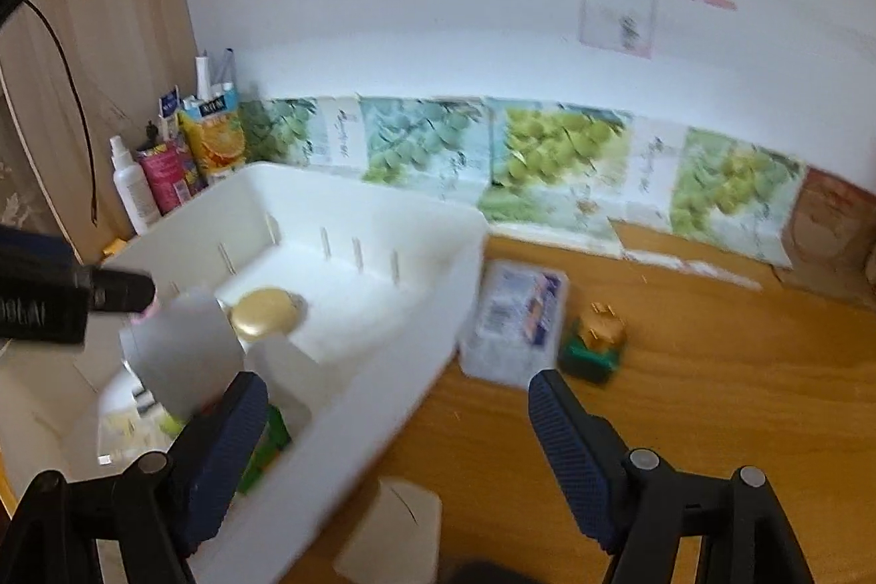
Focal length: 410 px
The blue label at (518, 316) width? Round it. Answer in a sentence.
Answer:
The width across the blue label at (518, 316) works out to 5cm.
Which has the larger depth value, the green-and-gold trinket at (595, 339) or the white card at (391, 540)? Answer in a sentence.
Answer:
Of the green-and-gold trinket at (595, 339) and the white card at (391, 540), the one farther from the camera is the green-and-gold trinket.
